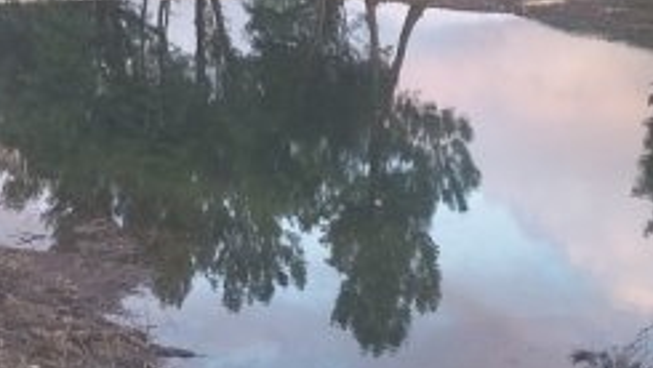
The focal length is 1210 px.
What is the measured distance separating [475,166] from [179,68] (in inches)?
518

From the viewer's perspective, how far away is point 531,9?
142 feet

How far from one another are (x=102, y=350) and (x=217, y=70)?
815 inches

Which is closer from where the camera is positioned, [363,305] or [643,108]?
[363,305]

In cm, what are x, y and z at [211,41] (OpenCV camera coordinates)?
(-371, -462, 3872)

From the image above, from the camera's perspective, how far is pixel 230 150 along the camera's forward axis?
78.1ft

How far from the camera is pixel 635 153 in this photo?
77.6ft

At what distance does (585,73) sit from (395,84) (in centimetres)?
505

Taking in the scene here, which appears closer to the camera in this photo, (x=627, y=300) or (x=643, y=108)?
(x=627, y=300)

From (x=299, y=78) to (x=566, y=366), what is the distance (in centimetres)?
1923

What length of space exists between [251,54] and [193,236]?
18.5 metres

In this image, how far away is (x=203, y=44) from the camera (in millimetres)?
38182

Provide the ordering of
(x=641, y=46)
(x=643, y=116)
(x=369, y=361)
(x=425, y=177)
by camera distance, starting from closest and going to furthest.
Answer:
(x=369, y=361), (x=425, y=177), (x=643, y=116), (x=641, y=46)

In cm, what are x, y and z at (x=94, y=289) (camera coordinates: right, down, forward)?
(-296, 134, 1529)

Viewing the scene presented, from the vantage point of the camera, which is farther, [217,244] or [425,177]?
[425,177]

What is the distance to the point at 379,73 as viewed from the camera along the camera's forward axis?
3266 cm

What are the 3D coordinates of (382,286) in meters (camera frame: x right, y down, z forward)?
(0.74, 1.37, 16.40)

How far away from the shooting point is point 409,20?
4248 centimetres

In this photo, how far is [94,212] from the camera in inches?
754

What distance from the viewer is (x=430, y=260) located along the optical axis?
1752cm

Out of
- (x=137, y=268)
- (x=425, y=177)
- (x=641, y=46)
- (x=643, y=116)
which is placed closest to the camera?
(x=137, y=268)

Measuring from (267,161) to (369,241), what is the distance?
524 centimetres

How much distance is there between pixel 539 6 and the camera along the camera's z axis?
43189 millimetres
